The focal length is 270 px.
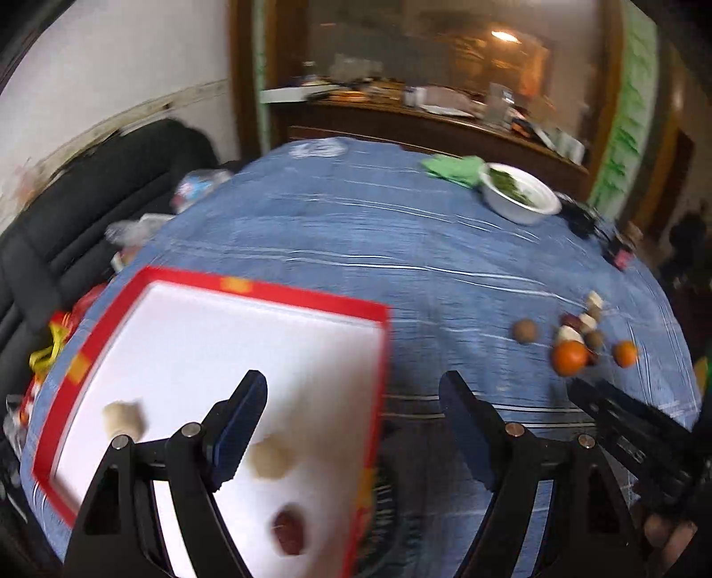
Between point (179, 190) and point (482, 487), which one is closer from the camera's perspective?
point (482, 487)

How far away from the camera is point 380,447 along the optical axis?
0.513 ft

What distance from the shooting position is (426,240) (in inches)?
11.35

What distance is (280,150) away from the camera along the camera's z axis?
510mm

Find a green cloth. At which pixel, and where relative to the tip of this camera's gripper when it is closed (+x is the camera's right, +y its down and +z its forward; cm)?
(453,166), offset (19.5, -29.4, 33.1)

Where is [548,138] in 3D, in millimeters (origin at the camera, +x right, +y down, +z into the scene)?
(563, -467, 532)

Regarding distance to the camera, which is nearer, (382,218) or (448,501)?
(448,501)

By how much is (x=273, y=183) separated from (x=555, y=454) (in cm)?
44.9

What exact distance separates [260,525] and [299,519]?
24mm

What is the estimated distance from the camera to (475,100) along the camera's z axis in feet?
2.284

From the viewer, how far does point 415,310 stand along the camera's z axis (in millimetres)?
234

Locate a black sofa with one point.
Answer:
(66,213)

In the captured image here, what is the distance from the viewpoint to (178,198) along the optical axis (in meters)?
0.734

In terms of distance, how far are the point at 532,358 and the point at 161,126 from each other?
1.279 meters

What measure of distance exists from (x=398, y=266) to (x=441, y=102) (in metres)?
0.811

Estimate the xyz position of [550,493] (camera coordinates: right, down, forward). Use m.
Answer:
(0.142, 0.138, 0.121)

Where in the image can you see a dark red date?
(289, 531)

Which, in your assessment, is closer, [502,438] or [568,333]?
[502,438]

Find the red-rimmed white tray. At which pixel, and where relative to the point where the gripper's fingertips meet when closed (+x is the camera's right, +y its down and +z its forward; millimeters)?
(311,295), offset (-32, -39, 80)

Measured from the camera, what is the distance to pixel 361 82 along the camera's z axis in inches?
31.87

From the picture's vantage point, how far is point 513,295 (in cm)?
24.9
